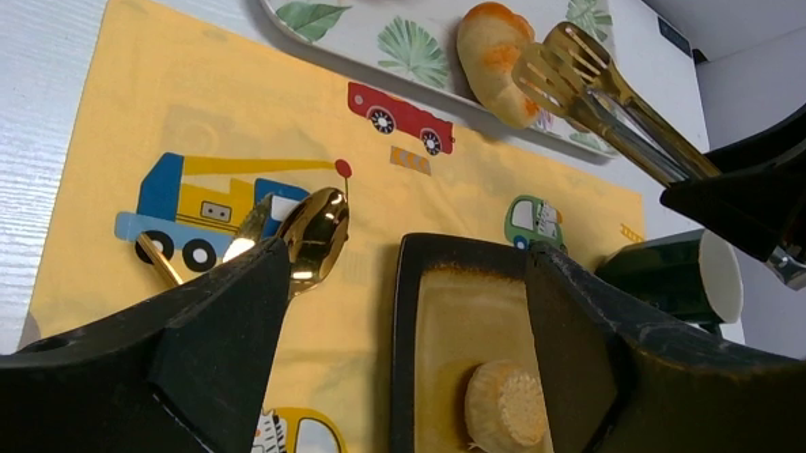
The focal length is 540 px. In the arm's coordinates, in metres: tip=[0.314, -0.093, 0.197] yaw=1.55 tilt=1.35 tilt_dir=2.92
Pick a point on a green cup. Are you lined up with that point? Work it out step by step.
Green cup: at (681, 274)
Where the gripper would land if lowered vertically: (182, 320)
Gap right in the picture ≈ 0.371 m
Gap up in the picture ≈ 0.066 m
Picture right, in the arm's axes = (cos(yaw), sin(yaw)) = (cos(1.55), sin(1.55)) = (0.021, 1.000)
Picture up, in the arm's axes = (-sin(yaw), cos(yaw)) = (-1.000, 0.021)
Move = gap right × picture right + gap up × picture up = 0.371 × (0.021, 1.000) + 0.066 × (-1.000, 0.021) = (-0.058, 0.372) m
New position = tip + move = (0.314, -0.093) + (-0.058, 0.372) = (0.256, 0.279) m
Distance to move = √((-0.058)² + 0.372²) = 0.376 m
Lined up (within 0.02 m)? 0.376 ≥ 0.02, so no
